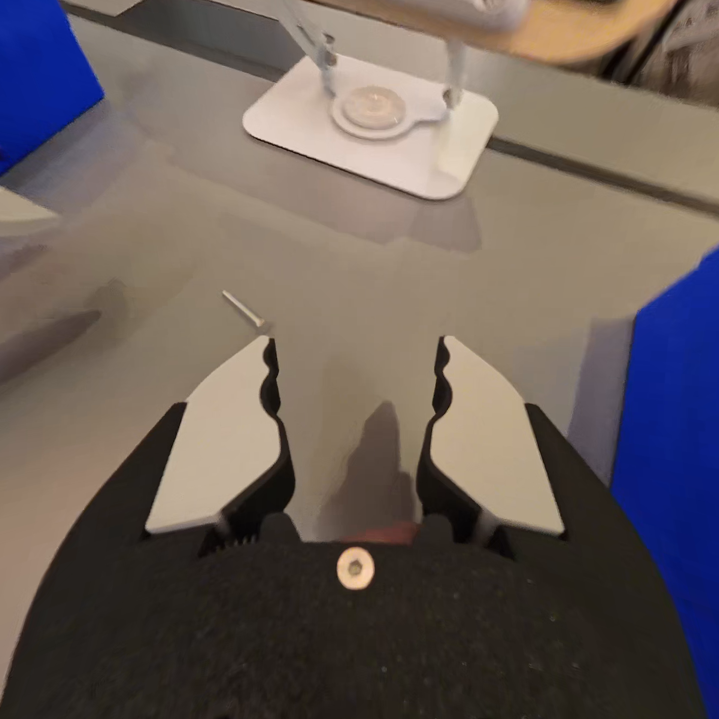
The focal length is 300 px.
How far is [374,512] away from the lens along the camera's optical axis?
6.65 inches

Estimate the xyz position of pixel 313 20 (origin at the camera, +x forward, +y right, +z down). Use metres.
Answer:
(0.382, -0.059, -0.430)

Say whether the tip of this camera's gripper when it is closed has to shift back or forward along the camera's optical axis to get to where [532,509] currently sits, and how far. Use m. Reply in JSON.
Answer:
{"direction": "back", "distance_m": 0.082}

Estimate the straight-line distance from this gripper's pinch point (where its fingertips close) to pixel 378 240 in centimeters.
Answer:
13.6

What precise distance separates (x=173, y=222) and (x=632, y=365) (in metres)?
0.36

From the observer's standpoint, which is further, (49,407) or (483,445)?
(49,407)

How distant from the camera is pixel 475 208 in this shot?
26.4 cm

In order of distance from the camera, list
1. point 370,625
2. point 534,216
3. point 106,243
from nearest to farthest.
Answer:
1. point 370,625
2. point 106,243
3. point 534,216

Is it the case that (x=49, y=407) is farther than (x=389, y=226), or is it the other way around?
(x=389, y=226)

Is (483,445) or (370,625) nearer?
(370,625)

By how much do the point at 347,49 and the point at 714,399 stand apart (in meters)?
0.48

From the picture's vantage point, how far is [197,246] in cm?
23.8

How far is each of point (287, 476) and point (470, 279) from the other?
0.21m

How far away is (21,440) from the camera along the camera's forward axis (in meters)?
0.18

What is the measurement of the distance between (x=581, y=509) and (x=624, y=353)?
208mm

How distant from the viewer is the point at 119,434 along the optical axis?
0.596 feet

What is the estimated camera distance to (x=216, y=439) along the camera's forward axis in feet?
0.25

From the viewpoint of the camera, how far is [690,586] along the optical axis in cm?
11.2

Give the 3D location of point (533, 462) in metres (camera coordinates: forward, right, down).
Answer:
(0.071, 0.041, 0.024)

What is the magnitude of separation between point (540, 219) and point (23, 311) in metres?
0.40

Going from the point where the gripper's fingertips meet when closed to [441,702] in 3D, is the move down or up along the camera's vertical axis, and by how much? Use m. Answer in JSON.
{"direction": "down", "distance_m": 0.052}

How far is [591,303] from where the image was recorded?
0.23 meters

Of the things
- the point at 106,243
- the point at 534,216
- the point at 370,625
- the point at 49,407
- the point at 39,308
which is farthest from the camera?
the point at 534,216

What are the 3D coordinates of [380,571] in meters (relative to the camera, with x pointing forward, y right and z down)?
(0.049, 0.003, 0.034)

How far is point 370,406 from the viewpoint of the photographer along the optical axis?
0.19 m

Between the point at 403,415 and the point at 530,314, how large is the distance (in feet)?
0.41

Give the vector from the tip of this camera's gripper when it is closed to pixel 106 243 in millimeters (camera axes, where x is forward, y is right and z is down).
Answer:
(93, -198, -82)
